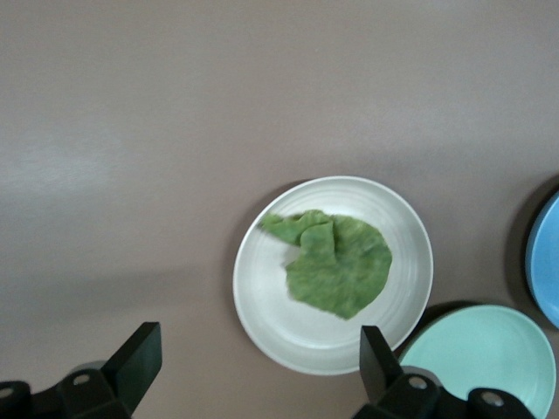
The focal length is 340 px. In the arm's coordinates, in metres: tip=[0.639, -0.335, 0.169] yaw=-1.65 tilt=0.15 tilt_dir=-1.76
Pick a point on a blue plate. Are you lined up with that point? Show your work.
Blue plate: pixel (542, 249)
Going straight down, the gripper lands at: (247, 263)
Error right in the picture ≈ 0.321 m
Error up in the picture ≈ -0.004 m
Picture right, in the arm's axes = (cos(yaw), sin(yaw)) = (cos(-1.65), sin(-1.65)) = (-0.079, -0.997)
Picture up, in the arm's axes = (-sin(yaw), cos(yaw)) = (0.997, -0.079)
Move = error right · picture right + error up · picture up = 0.321 · (-0.079, -0.997) + (-0.004) · (0.997, -0.079) = (-0.029, -0.320) m
Target = tip + move = (0.639, -0.335) + (-0.029, -0.320) = (0.610, -0.655) m
Distance to move = √((-0.029)² + (-0.320)²) = 0.321 m
Lined up (within 0.02 m)? 0.321 ≥ 0.02, so no
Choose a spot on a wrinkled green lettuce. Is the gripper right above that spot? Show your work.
Wrinkled green lettuce: pixel (338, 274)
Going straight down, the gripper lands at: (247, 263)
Error right in the picture ≈ 0.089 m
Error up in the picture ≈ -0.017 m
Picture right, in the arm's axes = (cos(yaw), sin(yaw)) = (cos(-1.65), sin(-1.65)) = (-0.079, -0.997)
Picture up, in the arm's axes = (-sin(yaw), cos(yaw)) = (0.997, -0.079)
Move = error right · picture right + error up · picture up = 0.089 · (-0.079, -0.997) + (-0.017) · (0.997, -0.079) = (-0.024, -0.087) m
Target = tip + move = (0.639, -0.335) + (-0.024, -0.087) = (0.615, -0.422) m
Distance to move = √((-0.024)² + (-0.087)²) = 0.090 m
Lined up (within 0.02 m)? 0.090 ≥ 0.02, so no
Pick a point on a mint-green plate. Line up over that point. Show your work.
Mint-green plate: pixel (490, 346)
Going straight down, the gripper lands at: (247, 263)
Error right in the picture ≈ 0.272 m
Error up in the picture ≈ -0.117 m
Picture right, in the arm's axes = (cos(yaw), sin(yaw)) = (cos(-1.65), sin(-1.65)) = (-0.079, -0.997)
Picture up, in the arm's axes = (-sin(yaw), cos(yaw)) = (0.997, -0.079)
Move = error right · picture right + error up · picture up = 0.272 · (-0.079, -0.997) + (-0.117) · (0.997, -0.079) = (-0.138, -0.262) m
Target = tip + move = (0.639, -0.335) + (-0.138, -0.262) = (0.501, -0.597) m
Distance to move = √((-0.138)² + (-0.262)²) = 0.296 m
Lined up to begin with (within 0.02 m)? 0.296 ≥ 0.02, so no
